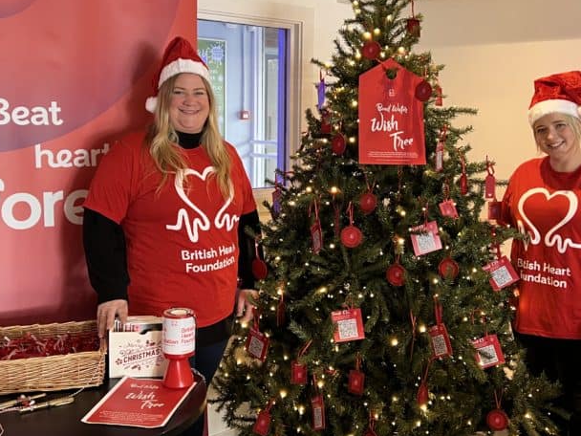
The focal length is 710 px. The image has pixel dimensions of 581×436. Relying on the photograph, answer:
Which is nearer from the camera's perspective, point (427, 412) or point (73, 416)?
point (73, 416)

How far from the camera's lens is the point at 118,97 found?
8.85 feet

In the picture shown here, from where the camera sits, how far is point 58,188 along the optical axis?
2609 millimetres

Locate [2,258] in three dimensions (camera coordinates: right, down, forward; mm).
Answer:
(-990, 137, 2512)

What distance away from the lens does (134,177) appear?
236cm

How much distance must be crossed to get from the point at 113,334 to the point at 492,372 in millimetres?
1289

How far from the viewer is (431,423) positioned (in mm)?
2404

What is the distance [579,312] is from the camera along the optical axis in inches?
96.7

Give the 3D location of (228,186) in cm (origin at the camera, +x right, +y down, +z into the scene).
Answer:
(-21, -11, 248)

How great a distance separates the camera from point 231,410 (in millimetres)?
2596

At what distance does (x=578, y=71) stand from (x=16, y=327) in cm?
213

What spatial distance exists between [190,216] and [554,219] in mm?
1259

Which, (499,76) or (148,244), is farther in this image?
(499,76)

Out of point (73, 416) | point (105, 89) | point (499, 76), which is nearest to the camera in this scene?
point (73, 416)

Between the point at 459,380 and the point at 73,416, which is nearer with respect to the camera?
the point at 73,416

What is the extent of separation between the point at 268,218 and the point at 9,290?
4.17 ft

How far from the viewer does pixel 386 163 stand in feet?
7.54

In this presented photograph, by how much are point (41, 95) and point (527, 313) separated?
1.90 m

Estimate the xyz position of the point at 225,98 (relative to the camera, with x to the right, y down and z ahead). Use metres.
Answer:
(-0.31, -0.58, 3.43)

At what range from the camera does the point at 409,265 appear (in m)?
2.29

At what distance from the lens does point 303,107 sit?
138 inches

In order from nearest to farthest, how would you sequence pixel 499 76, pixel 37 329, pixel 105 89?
pixel 37 329 → pixel 105 89 → pixel 499 76

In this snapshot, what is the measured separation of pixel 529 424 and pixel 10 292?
1.83 meters
